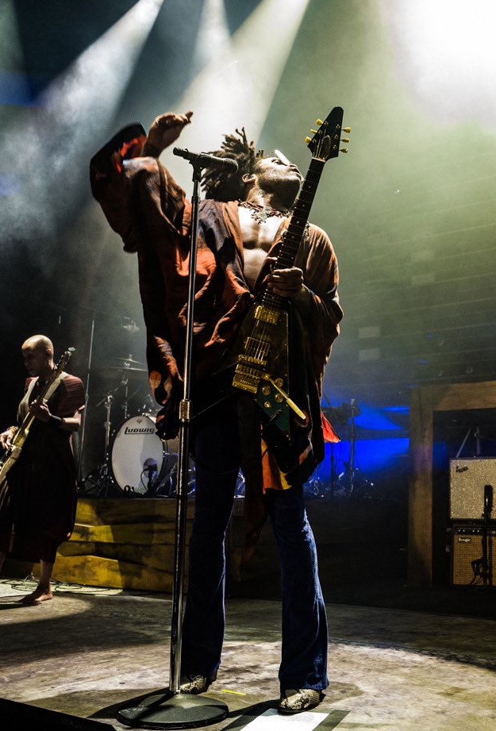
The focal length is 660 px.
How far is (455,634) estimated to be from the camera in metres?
2.82

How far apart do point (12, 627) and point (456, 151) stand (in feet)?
20.1

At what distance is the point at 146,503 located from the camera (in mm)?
4469

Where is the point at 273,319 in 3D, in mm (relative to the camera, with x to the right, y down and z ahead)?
(70, -127, 1830)

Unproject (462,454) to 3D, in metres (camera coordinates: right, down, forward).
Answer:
(1.77, 0.73, 5.46)

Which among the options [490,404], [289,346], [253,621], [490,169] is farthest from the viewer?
[490,169]

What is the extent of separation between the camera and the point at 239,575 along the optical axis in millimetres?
4214

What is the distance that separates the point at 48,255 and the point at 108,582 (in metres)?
2.88

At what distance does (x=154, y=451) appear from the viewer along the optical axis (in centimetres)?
610

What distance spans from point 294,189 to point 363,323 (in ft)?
18.3

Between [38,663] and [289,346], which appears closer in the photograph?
[289,346]

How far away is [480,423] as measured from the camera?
511 cm

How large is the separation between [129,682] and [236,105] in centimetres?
535

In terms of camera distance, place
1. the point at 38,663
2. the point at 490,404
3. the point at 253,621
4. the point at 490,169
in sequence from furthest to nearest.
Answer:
1. the point at 490,169
2. the point at 490,404
3. the point at 253,621
4. the point at 38,663

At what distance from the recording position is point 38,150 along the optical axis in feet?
17.8

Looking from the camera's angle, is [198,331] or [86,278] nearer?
[198,331]

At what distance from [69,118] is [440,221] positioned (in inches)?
154

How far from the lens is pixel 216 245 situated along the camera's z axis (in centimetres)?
198

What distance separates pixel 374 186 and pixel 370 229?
1.59 feet

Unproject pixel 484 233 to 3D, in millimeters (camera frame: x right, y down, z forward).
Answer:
(2414, -1345, 6769)

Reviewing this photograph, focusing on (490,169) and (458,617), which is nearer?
(458,617)

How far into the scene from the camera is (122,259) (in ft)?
21.4

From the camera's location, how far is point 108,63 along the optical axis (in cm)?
576
